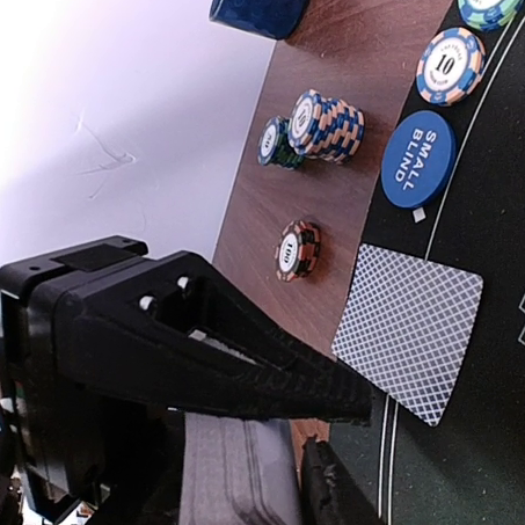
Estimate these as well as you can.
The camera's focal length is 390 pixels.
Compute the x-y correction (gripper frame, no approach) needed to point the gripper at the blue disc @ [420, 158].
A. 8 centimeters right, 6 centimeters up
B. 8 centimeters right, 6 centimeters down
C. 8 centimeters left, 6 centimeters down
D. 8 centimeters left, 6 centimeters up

A

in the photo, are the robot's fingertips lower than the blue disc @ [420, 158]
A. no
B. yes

B

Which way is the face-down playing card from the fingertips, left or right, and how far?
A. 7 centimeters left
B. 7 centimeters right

B

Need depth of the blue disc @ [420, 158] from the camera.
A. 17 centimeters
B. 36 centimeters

A

